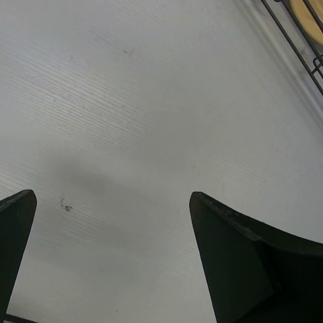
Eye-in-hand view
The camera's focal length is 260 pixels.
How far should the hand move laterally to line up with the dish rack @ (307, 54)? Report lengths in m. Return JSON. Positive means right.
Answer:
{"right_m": 0.237}
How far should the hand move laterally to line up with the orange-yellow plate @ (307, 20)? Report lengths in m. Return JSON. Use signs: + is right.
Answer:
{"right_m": 0.223}
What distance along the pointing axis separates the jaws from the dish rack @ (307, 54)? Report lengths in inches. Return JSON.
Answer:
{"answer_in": 9.3}
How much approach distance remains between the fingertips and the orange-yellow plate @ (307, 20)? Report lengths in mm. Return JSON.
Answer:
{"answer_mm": 246}
